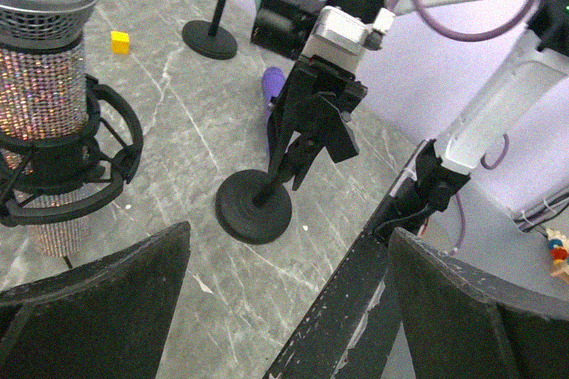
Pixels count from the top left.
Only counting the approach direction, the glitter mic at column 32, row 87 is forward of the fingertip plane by four centimetres.
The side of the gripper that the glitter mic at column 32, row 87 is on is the left.
